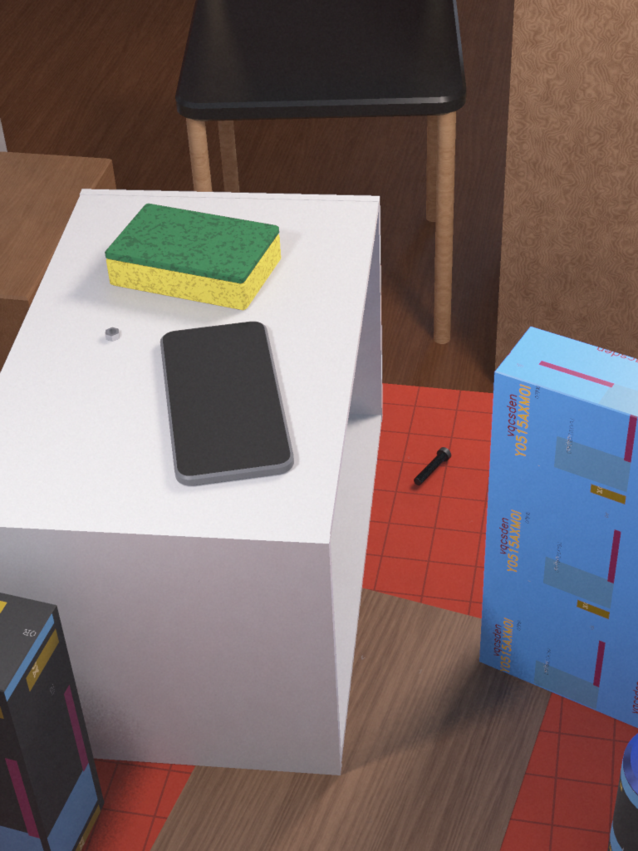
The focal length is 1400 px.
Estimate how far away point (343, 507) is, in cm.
118.7
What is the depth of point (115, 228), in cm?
111.6
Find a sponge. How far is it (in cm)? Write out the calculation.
Pixel: (194, 256)
Edges: (113, 242), (273, 269)
Apparent span = √((273 - 113)² + (269 - 242)²) = 162 px
Actual span ≈ 12.0 cm
Depth = focal length × actual span / apparent span = 1400 × 12.0 / 162 = 103.7 cm
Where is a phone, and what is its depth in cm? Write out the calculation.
Pixel: (224, 404)
Edges: (168, 409), (281, 395)
Apparent span = √((281 - 168)² + (409 - 395)²) = 114 px
Actual span ≈ 7.5 cm
Depth = focal length × actual span / apparent span = 1400 × 7.5 / 114 = 92.1 cm
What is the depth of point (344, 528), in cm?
116.9
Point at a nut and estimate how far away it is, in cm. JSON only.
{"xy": [112, 334], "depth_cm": 100.0}
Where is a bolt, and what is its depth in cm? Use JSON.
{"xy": [433, 465], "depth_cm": 122.1}
